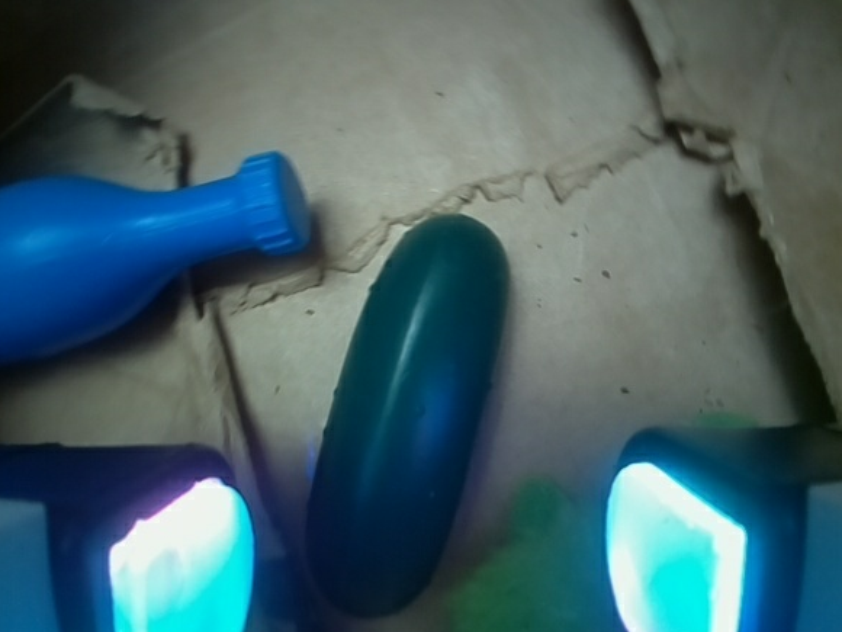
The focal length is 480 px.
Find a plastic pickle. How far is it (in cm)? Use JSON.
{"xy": [410, 411], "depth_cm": 7.5}
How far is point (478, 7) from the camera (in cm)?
9.7
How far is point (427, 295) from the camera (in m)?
0.077
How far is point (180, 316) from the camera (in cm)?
10.0
